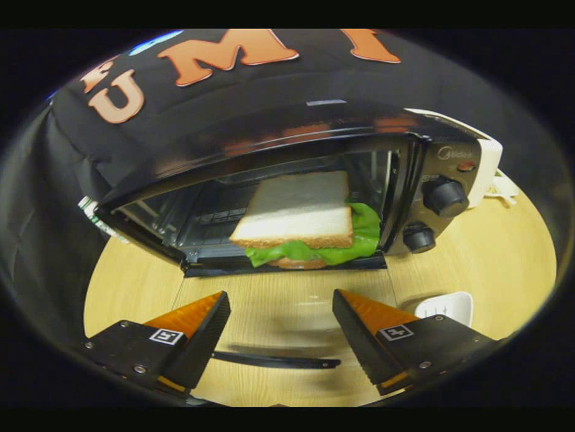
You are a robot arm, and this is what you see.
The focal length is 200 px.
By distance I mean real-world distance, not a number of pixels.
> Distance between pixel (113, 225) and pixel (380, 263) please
~32.9 centimeters
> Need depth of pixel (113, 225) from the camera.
~18.2 centimeters
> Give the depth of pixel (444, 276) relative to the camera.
~19.0 centimeters
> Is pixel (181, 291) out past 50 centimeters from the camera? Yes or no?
No
